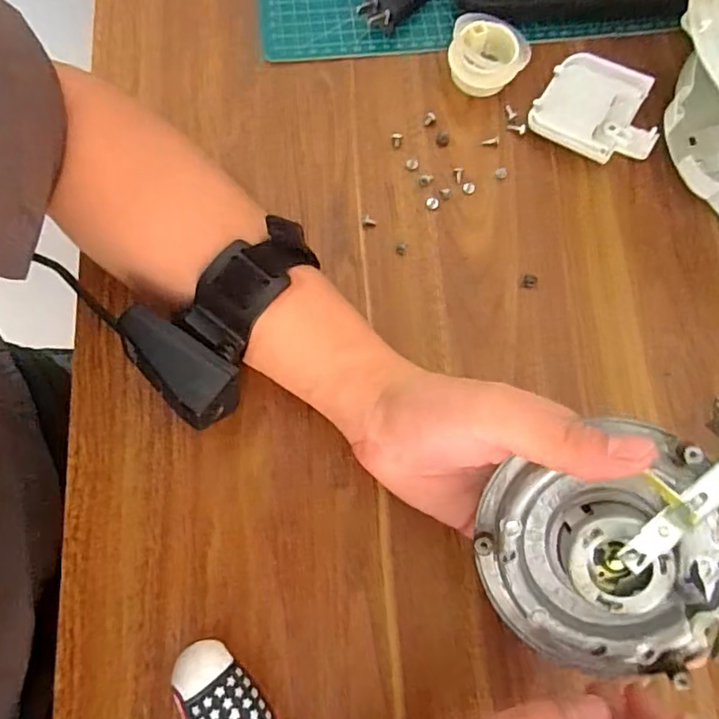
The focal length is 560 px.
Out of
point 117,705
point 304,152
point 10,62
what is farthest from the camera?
point 304,152

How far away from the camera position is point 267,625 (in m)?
0.297

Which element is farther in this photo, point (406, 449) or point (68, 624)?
point (68, 624)

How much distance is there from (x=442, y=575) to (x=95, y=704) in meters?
0.189

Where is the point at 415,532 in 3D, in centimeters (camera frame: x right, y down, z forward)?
(3.2, 9.6, 31.4)

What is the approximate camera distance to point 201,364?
0.274 m

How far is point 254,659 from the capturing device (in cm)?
29.3

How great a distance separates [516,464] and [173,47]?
36.3 cm

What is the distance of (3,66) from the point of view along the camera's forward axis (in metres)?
0.244

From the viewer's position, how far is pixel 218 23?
0.399 m

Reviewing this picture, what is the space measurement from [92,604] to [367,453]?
0.168 metres

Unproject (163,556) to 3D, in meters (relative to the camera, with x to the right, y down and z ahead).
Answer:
(-0.106, 0.107, 0.304)

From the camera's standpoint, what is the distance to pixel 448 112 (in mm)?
382

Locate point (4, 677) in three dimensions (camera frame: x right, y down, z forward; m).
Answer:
(-0.163, 0.146, 0.258)

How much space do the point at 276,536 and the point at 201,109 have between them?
282 mm

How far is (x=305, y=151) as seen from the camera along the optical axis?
367 millimetres

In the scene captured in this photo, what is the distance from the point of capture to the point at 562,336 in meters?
0.349

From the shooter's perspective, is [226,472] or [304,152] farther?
[304,152]

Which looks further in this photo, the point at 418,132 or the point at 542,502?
the point at 418,132

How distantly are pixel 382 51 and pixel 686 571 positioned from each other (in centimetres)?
36.4

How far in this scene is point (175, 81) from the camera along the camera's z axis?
1.271ft

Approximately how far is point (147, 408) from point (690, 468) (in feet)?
0.907

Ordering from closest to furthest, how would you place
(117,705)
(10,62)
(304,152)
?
1. (10,62)
2. (117,705)
3. (304,152)
